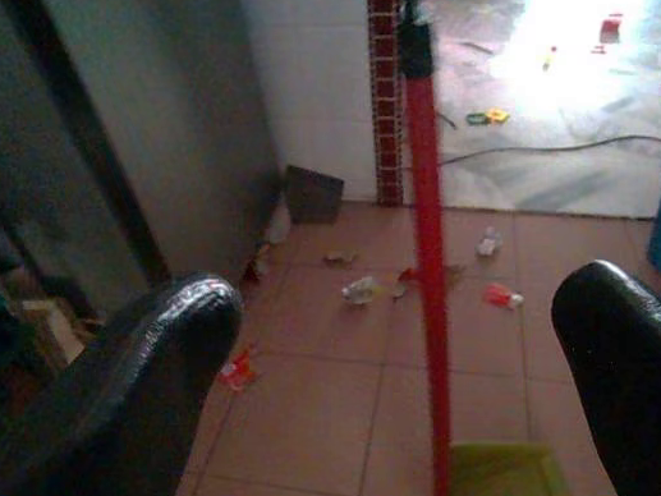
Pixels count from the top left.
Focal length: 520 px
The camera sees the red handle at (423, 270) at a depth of 399 mm.
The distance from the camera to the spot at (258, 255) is 1337 mm.
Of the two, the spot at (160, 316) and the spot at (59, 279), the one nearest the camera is the spot at (160, 316).
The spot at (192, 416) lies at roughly 88 mm from the camera.
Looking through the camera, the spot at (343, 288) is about 1239 mm away.
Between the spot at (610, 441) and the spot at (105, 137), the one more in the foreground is the spot at (610, 441).
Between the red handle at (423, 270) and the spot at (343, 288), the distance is 844 mm.
